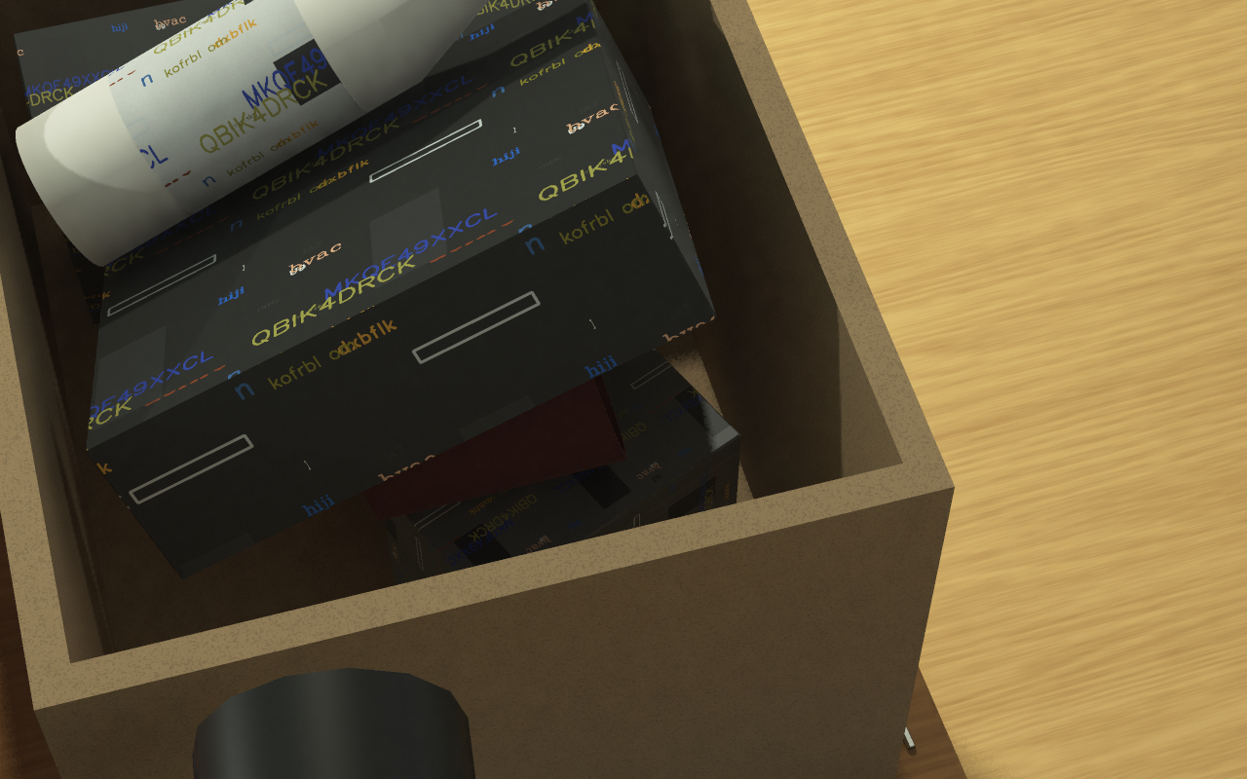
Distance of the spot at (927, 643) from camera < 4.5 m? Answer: yes
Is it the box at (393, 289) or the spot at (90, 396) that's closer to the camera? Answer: the box at (393, 289)
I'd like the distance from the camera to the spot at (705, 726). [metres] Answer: about 0.908 m
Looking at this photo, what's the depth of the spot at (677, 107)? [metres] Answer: about 1.044 m
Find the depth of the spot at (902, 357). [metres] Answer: about 2.119 m
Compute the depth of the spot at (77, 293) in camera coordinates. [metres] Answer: about 1.135 m
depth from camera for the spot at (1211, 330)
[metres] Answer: about 2.136 m
